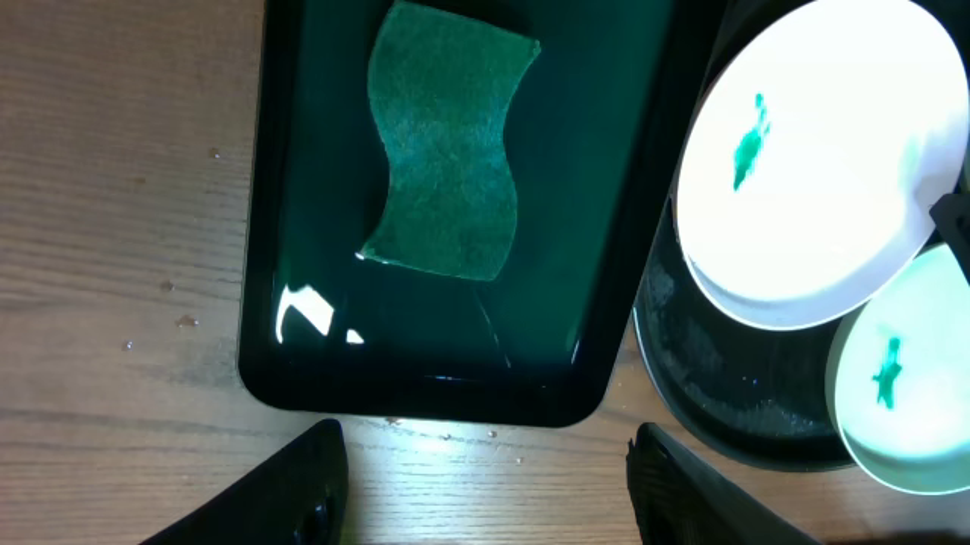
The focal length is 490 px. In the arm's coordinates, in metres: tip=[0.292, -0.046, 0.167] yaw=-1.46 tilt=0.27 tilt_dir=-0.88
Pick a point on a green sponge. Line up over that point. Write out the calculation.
Green sponge: at (449, 62)
Spot straight below the gripper: (418, 251)
Error right in the image ≈ 0.016 m
Error up in the image ≈ 0.083 m
Image right, in the arm's axes = (cos(yaw), sin(yaw)) = (cos(-1.46), sin(-1.46)) = (0.111, -0.994)
Image up, in the arm's axes = (-sin(yaw), cos(yaw)) = (0.994, 0.111)
Move = error right * image right + error up * image up = 0.016 * (0.111, -0.994) + 0.083 * (0.994, 0.111) = (0.084, -0.007) m
Goal = tip + move = (0.292, -0.046) + (0.084, -0.007) = (0.376, -0.053) m
Length of the move = sqrt(0.084^2 + (-0.007)^2) = 0.084 m
Lined up before the move (within 0.02 m)? 0.084 >= 0.02, so no
